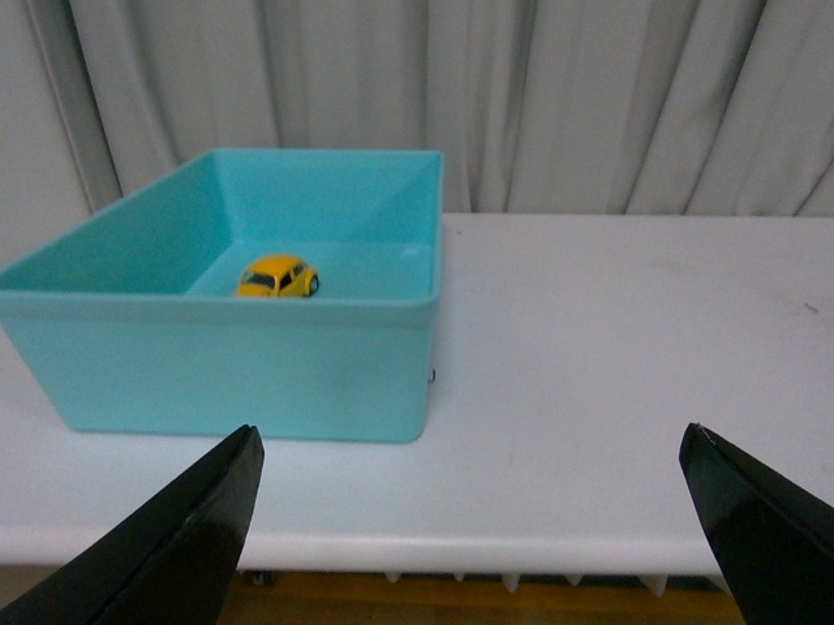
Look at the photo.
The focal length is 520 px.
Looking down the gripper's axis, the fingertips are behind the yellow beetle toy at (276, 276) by 34.4cm.
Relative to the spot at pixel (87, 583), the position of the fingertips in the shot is higher.
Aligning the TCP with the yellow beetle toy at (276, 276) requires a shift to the left.
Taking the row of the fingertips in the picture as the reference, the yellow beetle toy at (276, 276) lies above it.
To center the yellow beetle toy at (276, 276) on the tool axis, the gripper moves 13.3cm to the left and 12.9cm down.
